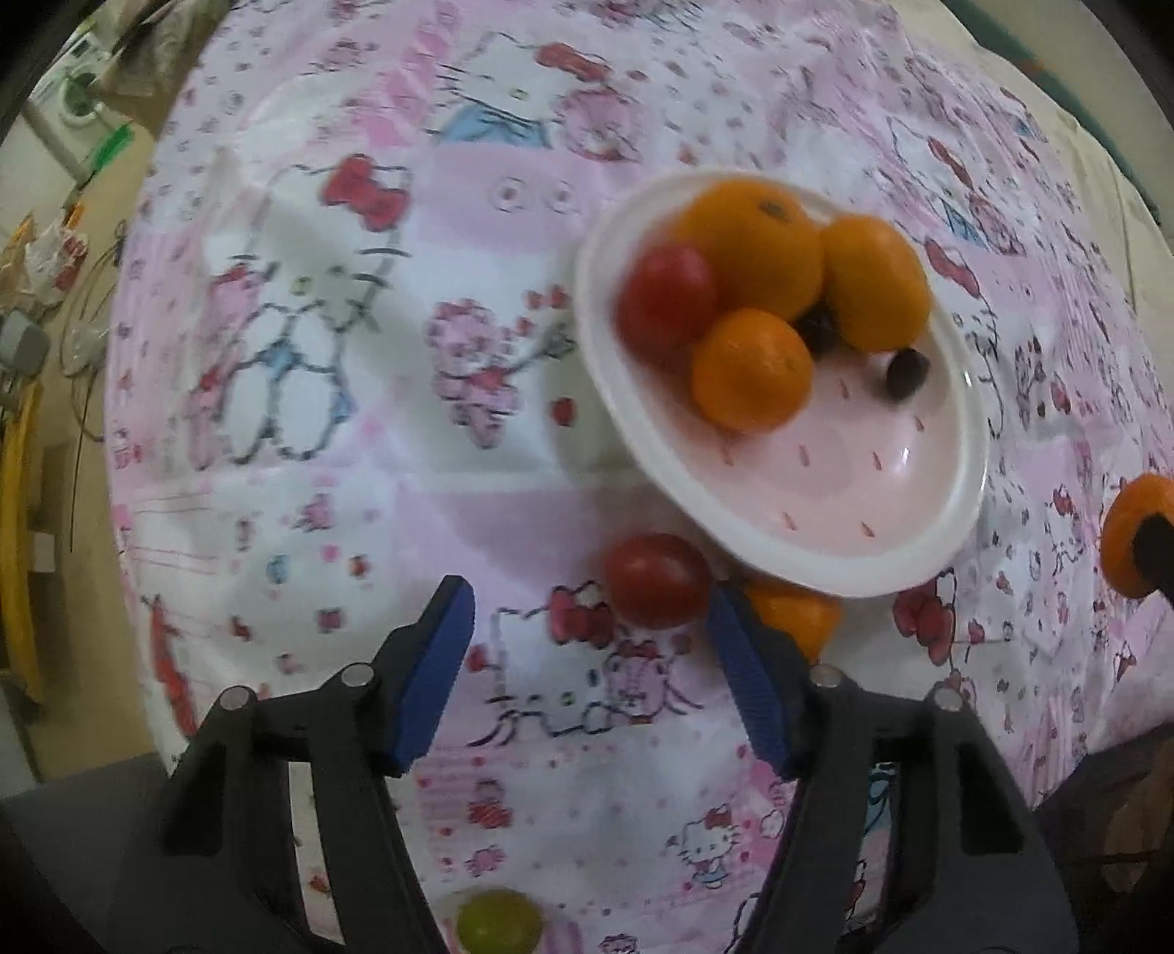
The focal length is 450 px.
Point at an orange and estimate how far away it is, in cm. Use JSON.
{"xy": [752, 365], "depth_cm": 13.1}
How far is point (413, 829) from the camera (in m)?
0.108
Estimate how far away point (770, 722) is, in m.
0.069
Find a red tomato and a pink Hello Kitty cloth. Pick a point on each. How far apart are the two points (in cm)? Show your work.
Red tomato: pixel (658, 577), depth ≈ 12.8 cm
Pink Hello Kitty cloth: pixel (352, 405), depth ≈ 13.5 cm
Gap across the image ≈ 11.2 cm
Depth gap = 13.5 - 12.8 = 0.7 cm
Total distance = √(gap across the image² + depth gap²) = √(11.2² + 0.7²) = 11.2 cm
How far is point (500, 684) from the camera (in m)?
0.129
